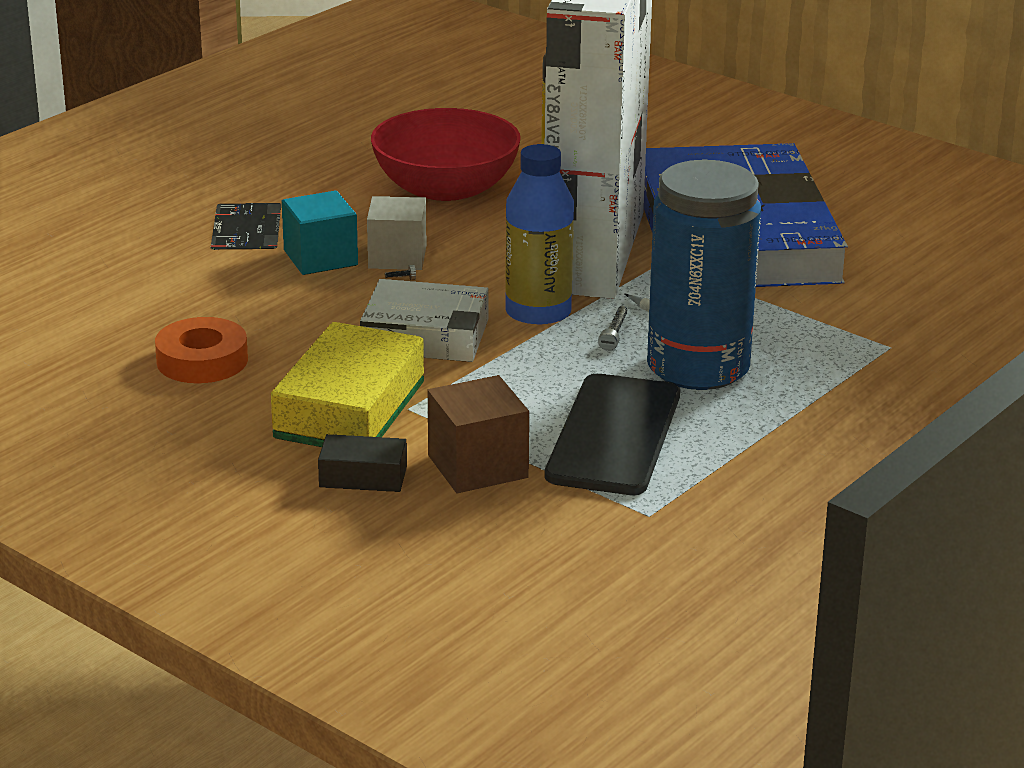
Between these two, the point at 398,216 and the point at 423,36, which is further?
the point at 423,36

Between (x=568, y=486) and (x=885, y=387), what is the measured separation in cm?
27.2

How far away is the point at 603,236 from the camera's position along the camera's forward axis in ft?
5.665

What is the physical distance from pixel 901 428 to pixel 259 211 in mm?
597

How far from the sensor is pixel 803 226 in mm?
1793

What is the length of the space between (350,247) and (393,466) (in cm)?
33.7

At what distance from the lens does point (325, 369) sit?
157.7 cm

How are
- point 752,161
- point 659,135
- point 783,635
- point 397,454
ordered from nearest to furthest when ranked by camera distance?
point 783,635, point 397,454, point 752,161, point 659,135

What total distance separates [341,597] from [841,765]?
1.510 feet

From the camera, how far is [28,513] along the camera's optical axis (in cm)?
148.3

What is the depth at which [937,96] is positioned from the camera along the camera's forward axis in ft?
6.596

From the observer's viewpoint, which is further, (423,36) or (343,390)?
(423,36)

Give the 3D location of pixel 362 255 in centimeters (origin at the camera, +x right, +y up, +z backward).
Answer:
(-12.1, 10.4, -181.6)

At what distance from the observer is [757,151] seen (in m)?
1.920

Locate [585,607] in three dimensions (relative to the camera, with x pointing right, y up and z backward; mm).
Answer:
(46, -139, -1395)

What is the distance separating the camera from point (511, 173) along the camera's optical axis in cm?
195.6

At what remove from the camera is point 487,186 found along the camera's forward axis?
6.200ft
